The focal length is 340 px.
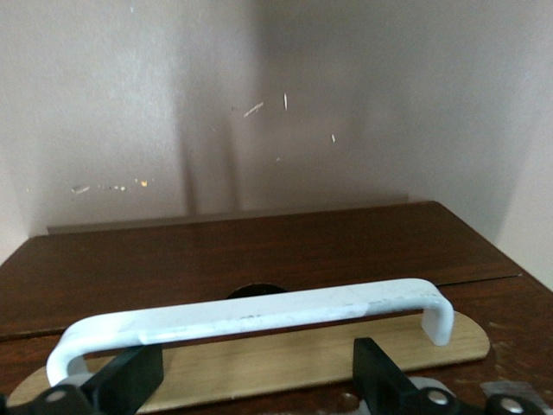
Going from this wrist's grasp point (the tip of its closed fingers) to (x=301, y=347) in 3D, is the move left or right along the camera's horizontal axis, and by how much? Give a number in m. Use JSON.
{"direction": "right", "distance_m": 0.020}

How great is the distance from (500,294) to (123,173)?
261 mm

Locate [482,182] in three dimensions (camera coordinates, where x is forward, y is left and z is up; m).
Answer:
(0.300, -0.184, 0.026)

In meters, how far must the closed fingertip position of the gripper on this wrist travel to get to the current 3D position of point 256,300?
0.037

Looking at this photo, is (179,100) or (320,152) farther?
(320,152)

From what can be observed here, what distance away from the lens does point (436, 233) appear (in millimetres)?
248

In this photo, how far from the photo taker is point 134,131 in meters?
0.238

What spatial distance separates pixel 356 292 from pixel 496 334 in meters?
0.081

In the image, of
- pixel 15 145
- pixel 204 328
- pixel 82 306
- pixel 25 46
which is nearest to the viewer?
pixel 204 328

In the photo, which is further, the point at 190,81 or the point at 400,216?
the point at 400,216

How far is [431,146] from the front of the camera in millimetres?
277

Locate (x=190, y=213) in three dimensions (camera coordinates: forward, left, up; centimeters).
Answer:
(27.2, 7.2, -0.1)

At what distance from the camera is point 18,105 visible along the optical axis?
22.0 centimetres

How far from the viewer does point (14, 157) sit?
23.4cm

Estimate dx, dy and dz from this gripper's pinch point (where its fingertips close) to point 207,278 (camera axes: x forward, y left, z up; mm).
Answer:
(37, 33, 22)

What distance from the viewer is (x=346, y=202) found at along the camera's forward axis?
288mm

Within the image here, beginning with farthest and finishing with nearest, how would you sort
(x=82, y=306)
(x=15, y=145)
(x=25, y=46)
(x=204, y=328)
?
1. (x=15, y=145)
2. (x=25, y=46)
3. (x=82, y=306)
4. (x=204, y=328)

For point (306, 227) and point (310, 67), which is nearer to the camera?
point (310, 67)

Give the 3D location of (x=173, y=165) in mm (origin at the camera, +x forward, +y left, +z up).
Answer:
(253, 80, 35)

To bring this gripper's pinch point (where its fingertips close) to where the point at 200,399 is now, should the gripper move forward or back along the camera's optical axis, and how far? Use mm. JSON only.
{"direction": "back", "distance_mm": 34}

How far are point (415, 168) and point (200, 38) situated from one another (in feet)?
0.641

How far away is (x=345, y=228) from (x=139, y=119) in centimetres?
16.9

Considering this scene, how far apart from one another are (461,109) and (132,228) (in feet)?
0.912

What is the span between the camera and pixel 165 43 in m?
0.216

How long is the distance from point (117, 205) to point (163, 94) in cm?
9.4

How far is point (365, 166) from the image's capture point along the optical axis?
0.907 ft

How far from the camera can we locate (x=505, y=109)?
0.272m
